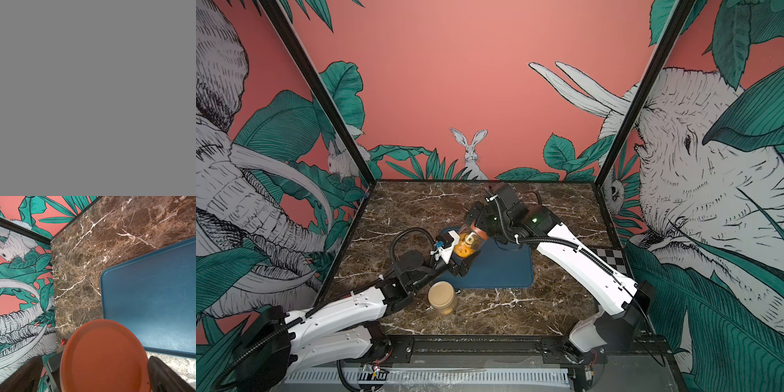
how far is the flat blue tray at (185, 289) away from the gripper tips
[mm] Just the number.
300
